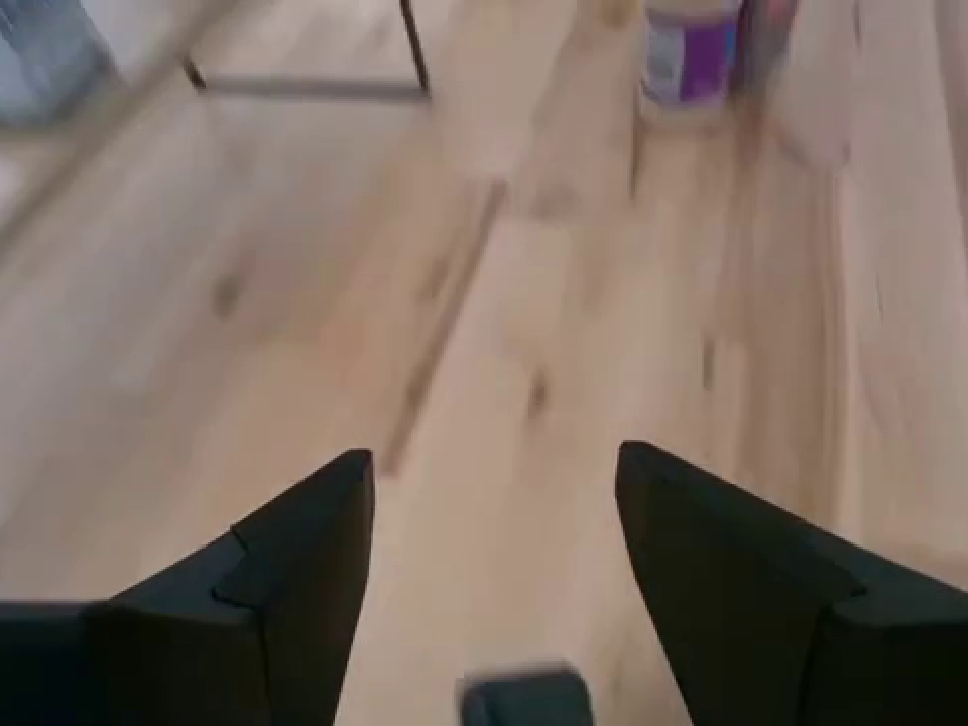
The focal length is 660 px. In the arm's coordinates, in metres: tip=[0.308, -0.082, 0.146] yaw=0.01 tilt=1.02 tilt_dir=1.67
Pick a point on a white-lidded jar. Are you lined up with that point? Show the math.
White-lidded jar: at (702, 63)
Where the gripper would land if lowered straight down: (528, 689)
Gap right in the picture ≈ 0.118 m
Gap up in the picture ≈ 0.285 m
Picture right, in the arm's axes = (cos(yaw), sin(yaw)) = (cos(0.01), sin(0.01)) = (1.000, 0.010)
Picture up, in the arm's axes = (-sin(yaw), cos(yaw)) = (-0.010, 1.000)
Move = gap right · picture right + gap up · picture up = 0.118 · (1.000, 0.010) + 0.285 · (-0.010, 1.000) = (0.115, 0.286) m
Goal = tip + move = (0.308, -0.082) + (0.115, 0.286) = (0.423, 0.204) m
Distance to move = √(0.115² + 0.286²) = 0.308 m
Lined up (within 0.02 m)? 0.308 ≥ 0.02, so no
